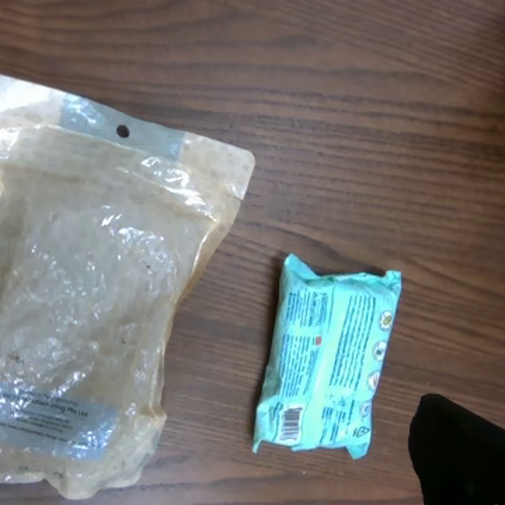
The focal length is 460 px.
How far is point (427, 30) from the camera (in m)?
0.30
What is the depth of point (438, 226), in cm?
31.0
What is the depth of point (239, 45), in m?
0.28
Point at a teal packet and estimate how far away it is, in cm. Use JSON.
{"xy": [337, 307], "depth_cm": 27.5}
